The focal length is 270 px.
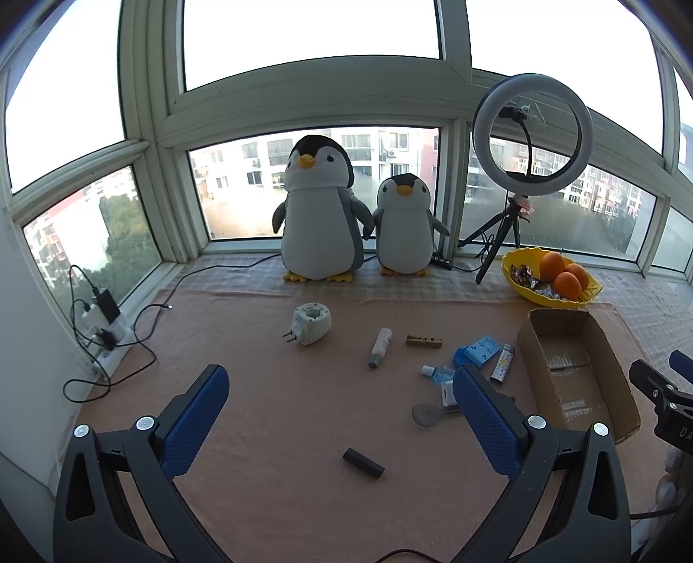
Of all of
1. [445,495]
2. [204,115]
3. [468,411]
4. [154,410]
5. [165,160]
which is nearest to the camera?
[468,411]

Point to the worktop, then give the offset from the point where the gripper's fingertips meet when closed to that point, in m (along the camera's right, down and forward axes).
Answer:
(269, 390), offset (-0.105, 0.114, 0.228)

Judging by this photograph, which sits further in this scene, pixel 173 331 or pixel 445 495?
pixel 173 331

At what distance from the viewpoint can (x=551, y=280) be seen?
1.578 ft

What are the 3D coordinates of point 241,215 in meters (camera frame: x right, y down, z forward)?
(-0.272, -0.197, 0.673)

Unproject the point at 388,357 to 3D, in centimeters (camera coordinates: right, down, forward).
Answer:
(7.2, 10.7, 39.7)

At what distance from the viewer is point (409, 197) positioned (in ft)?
1.552

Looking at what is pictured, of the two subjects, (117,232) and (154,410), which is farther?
(117,232)

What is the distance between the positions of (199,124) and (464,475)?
78.6cm

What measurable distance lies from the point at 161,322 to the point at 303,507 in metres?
0.461

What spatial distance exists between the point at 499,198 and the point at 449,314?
0.338m

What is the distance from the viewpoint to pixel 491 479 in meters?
0.222

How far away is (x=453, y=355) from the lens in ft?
1.274

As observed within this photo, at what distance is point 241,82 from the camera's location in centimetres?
40.9

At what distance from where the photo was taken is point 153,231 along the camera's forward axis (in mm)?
588

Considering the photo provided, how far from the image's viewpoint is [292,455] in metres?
0.278

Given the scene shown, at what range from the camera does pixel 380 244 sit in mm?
550

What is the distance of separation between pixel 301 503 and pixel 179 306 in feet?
1.562

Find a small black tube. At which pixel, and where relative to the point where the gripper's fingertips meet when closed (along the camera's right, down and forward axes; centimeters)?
(363, 464), offset (2.5, 16.6, 12.5)
